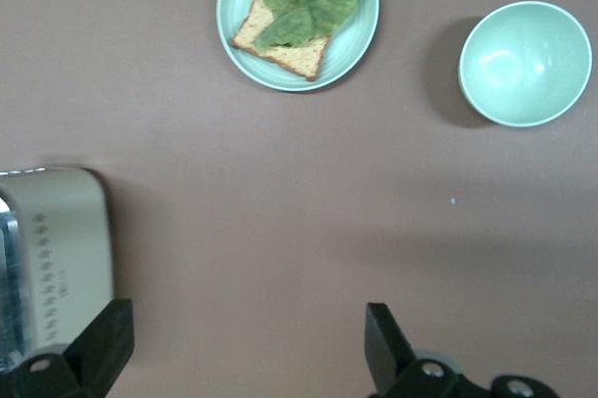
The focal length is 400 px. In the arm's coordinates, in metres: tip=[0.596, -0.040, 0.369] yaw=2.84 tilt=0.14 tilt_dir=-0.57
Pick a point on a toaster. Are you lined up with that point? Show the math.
Toaster: at (30, 262)
Spot straight below the gripper: (303, 206)
Offset right in the picture ≈ -0.272 m
Offset up in the picture ≈ -0.035 m
Picture right, in the arm's axes = (cos(yaw), sin(yaw)) = (cos(2.84), sin(2.84)) = (-0.955, 0.297)
Picture up, in the arm's axes = (-sin(yaw), cos(yaw)) = (-0.297, -0.955)
Move = offset right × picture right + offset up × picture up = -0.272 × (-0.955, 0.297) + (-0.035) × (-0.297, -0.955) = (0.270, -0.047) m
New position = tip + move = (0.596, -0.040) + (0.270, -0.047) = (0.866, -0.087) m
Length of the move = √(0.270² + (-0.047)²) = 0.274 m
Lined up (within 0.02 m)? 0.274 ≥ 0.02, so no
